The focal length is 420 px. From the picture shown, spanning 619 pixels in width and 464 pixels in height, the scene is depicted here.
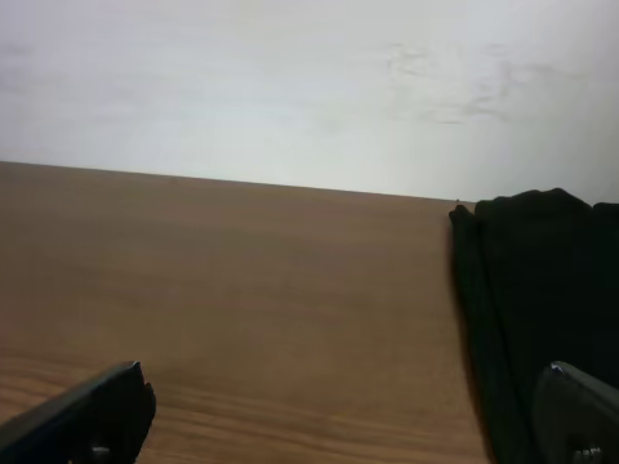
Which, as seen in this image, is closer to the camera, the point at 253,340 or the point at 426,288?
the point at 253,340

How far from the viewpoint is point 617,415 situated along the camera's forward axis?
0.065 metres

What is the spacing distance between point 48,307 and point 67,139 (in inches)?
15.18

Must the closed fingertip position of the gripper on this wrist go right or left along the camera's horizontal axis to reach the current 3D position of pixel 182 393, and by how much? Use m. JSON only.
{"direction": "left", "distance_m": 0.096}

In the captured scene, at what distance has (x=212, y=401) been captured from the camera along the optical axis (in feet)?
0.973

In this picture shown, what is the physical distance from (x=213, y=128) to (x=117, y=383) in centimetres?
57.7

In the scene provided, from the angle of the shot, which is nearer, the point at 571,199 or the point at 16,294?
the point at 16,294

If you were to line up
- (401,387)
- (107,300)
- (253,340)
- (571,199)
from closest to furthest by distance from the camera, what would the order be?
(401,387), (253,340), (107,300), (571,199)

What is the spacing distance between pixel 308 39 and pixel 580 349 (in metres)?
0.469

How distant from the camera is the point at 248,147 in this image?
0.629 m

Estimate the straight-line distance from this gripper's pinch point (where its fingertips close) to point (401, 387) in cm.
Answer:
23.2

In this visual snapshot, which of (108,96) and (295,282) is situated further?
(108,96)

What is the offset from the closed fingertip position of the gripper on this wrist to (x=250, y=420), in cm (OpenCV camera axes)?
(-4.6, 9.2, 18.8)

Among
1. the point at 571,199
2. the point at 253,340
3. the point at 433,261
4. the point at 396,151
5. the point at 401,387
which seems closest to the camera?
the point at 401,387

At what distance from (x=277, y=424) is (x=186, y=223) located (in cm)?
31.6

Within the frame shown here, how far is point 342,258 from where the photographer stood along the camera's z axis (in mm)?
462

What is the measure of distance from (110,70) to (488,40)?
519 mm

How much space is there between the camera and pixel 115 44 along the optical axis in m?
0.596

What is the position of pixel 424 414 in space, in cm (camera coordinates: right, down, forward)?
(8.0, 12.6, 28.3)

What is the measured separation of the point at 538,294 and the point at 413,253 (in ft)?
0.456

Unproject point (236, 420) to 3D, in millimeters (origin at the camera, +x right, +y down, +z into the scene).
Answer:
(-48, 126, 283)

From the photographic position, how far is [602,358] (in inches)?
12.21

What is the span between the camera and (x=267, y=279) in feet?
1.401

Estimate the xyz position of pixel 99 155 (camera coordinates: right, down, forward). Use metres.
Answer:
(-0.327, -0.120, 0.681)

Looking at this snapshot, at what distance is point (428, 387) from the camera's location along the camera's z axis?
0.996 feet

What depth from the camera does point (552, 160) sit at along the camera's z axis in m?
0.557

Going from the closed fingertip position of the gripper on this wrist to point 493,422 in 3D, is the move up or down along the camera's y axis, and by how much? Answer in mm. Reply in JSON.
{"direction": "down", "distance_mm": 93}
